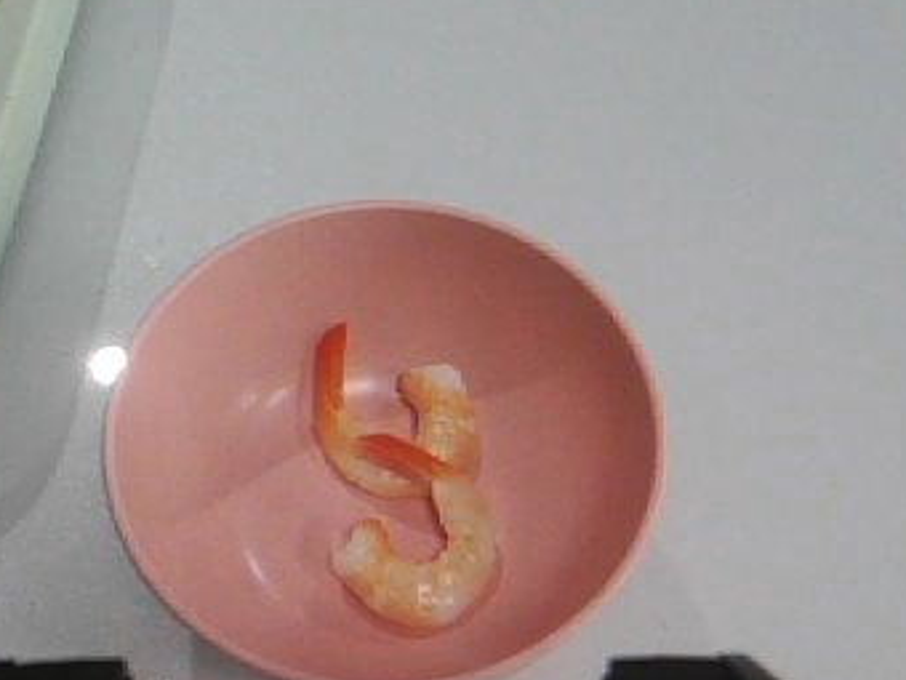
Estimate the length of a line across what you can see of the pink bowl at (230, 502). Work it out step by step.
Real size ≈ 13.4 cm
Opposite edges: (107, 450), (662, 450)
Size in pixels = 662 - 107 = 555 px
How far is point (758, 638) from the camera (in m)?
0.35
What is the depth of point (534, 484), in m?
0.35
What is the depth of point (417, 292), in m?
0.36
